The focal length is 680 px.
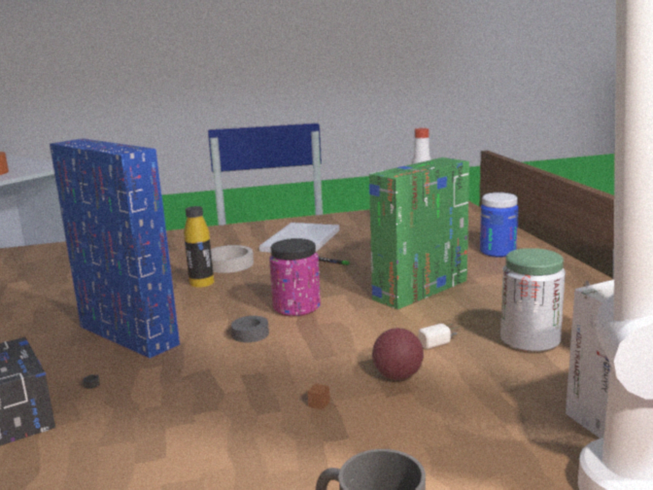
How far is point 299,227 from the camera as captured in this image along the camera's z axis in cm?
155.8

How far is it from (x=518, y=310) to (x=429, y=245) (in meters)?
0.232

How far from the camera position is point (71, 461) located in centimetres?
75.1

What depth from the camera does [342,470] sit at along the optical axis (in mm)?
528

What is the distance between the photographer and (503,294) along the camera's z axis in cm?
94.0

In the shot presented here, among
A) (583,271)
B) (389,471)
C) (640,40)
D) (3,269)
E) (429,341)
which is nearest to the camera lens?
(640,40)

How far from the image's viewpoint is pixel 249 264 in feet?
4.336

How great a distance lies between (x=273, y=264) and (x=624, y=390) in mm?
599

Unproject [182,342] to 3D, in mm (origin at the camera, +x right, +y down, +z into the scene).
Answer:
(-213, 144, 1019)

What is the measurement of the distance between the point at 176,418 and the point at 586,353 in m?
0.479

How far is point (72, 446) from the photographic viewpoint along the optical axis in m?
0.778

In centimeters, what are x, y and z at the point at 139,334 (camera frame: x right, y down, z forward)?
(-26.3, 12.7, 97.6)

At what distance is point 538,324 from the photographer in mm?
912

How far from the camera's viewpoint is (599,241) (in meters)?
1.277

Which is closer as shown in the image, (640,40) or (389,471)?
(640,40)

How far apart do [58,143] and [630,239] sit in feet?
2.587
